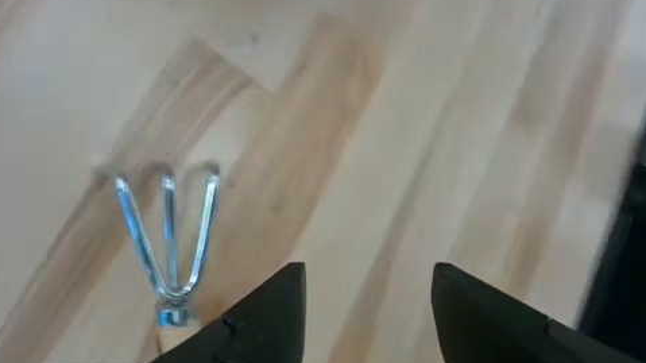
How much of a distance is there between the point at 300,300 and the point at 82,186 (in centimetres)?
12.0

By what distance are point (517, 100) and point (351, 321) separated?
0.604 feet

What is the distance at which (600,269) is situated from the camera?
0.338m

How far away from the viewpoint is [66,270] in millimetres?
165

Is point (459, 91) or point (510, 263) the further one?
point (510, 263)

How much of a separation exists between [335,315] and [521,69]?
0.205 metres

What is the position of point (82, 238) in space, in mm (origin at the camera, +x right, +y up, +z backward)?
(-92, -22, -168)

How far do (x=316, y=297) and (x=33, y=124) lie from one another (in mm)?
141

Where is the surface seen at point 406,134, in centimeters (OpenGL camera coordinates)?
(4.7, 2.6, -24.6)

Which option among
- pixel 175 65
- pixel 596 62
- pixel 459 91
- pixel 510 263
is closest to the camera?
pixel 175 65

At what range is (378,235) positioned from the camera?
236 millimetres

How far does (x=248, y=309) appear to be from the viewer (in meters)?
0.077

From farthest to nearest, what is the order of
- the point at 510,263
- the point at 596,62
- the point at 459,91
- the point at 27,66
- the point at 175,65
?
the point at 596,62, the point at 510,263, the point at 459,91, the point at 175,65, the point at 27,66

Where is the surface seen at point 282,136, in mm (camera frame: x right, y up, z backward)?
(-19, 21, -209)

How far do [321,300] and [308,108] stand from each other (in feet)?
0.315

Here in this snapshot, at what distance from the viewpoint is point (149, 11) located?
0.592ft

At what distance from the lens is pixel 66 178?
0.543 feet

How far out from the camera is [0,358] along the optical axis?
0.506ft

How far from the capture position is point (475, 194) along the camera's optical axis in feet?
0.896

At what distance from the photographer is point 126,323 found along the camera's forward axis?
0.175 metres

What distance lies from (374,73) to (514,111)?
4.56 inches

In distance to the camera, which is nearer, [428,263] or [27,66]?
[27,66]

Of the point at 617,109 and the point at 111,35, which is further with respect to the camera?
the point at 617,109
